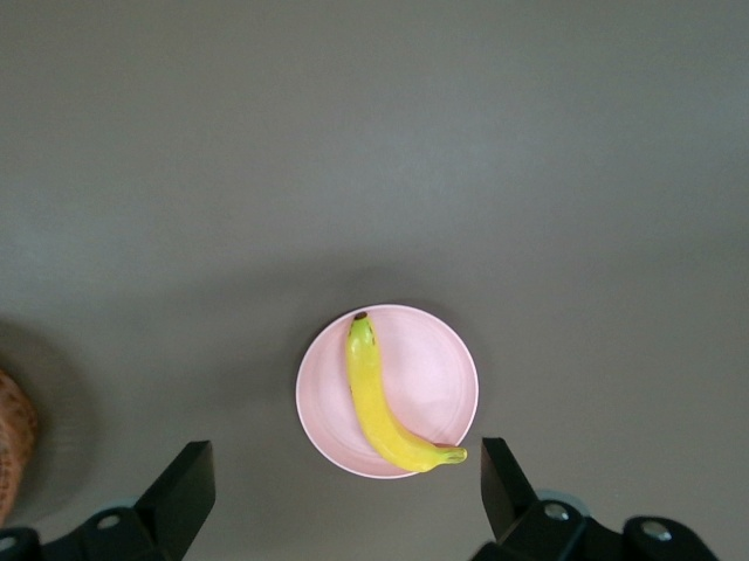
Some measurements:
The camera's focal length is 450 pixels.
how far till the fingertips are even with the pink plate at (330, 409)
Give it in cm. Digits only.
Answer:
32.9
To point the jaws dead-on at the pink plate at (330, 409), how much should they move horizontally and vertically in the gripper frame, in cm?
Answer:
left by 3.8, then down by 12.1
